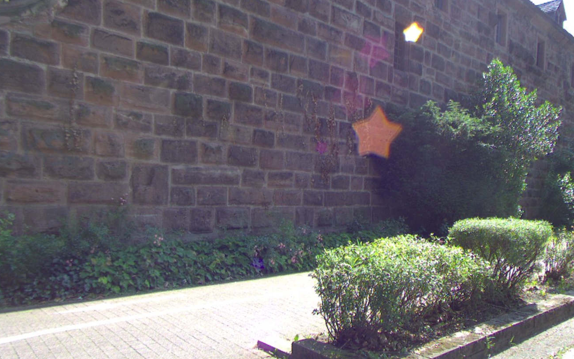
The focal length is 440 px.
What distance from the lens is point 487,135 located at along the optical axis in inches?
446

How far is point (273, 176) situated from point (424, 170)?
4.16m

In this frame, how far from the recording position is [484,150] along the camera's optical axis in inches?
445

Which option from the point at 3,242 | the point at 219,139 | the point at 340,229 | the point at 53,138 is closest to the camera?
the point at 3,242

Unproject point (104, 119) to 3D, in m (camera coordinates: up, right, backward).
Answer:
(0.90, -2.84, -6.87)

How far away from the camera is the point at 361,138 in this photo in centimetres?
1099

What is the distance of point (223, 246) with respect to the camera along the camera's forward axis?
7.34 metres

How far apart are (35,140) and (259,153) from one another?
4002 millimetres

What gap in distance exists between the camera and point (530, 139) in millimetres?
12360

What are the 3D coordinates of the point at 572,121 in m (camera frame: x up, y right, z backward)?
(2.69, 13.99, -21.51)

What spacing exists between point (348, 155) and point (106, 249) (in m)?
6.13

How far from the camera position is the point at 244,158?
28.2 ft

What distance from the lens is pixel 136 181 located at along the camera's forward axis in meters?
7.21

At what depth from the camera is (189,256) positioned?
6484 mm

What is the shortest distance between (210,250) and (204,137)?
6.79ft

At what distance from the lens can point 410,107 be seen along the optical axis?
1249cm

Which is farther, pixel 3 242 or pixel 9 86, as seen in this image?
pixel 9 86

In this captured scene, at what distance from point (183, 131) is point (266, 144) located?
188 centimetres

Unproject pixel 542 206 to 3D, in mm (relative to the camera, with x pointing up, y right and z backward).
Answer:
(-1044, 10170, -17366)

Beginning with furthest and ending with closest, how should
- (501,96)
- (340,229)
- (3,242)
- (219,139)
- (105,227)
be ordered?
(501,96) → (340,229) → (219,139) → (105,227) → (3,242)

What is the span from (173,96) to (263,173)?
233 centimetres

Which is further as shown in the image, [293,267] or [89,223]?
[293,267]

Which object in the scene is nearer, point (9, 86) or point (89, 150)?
point (9, 86)
